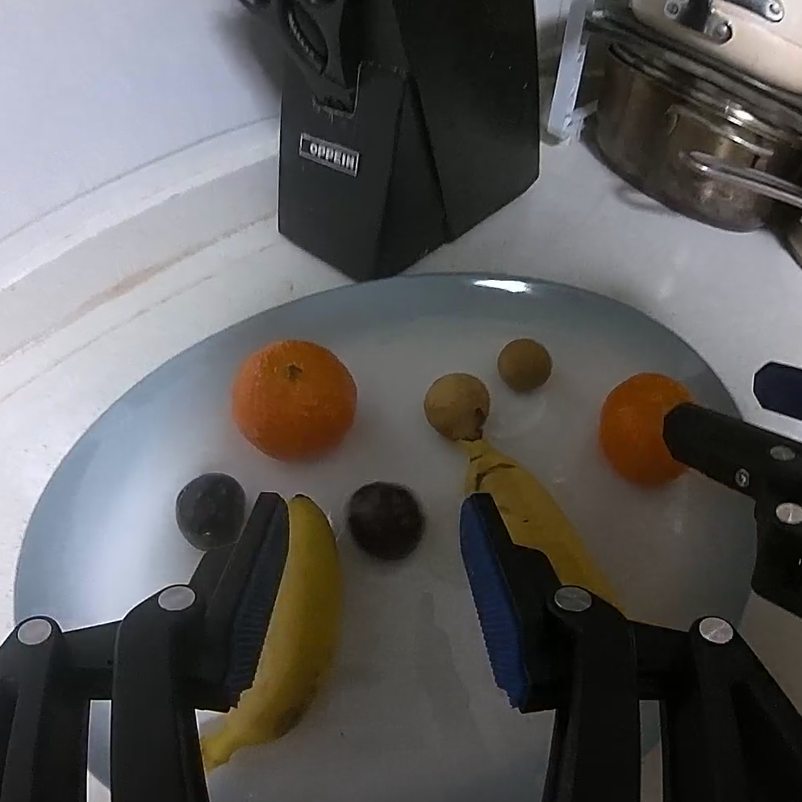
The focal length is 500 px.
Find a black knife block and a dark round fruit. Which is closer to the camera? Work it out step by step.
Black knife block: pixel (408, 99), depth ≈ 18.6 cm
Dark round fruit: pixel (384, 519), depth ≈ 16.0 cm
Comparison: 16.0 < 18.6
Answer: dark round fruit
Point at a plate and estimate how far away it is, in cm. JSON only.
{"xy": [637, 333], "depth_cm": 21.7}
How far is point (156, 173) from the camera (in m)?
0.25
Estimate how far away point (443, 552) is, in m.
0.17
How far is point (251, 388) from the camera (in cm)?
17.3
